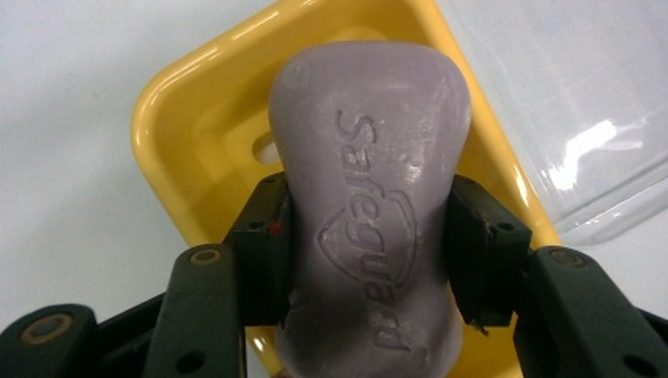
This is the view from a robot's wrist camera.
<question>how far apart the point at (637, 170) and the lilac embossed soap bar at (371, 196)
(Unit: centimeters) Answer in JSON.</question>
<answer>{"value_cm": 12.4}</answer>
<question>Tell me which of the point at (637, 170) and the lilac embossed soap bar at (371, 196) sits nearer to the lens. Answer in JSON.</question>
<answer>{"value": "lilac embossed soap bar at (371, 196)"}</answer>
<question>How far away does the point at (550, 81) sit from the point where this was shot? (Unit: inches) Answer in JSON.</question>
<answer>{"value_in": 5.0}</answer>
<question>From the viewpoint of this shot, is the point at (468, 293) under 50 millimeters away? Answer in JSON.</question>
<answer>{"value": false}</answer>
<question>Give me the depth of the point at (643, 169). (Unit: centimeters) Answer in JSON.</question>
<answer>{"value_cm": 13.1}</answer>
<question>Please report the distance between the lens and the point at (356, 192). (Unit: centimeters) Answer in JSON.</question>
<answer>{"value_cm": 7.2}</answer>
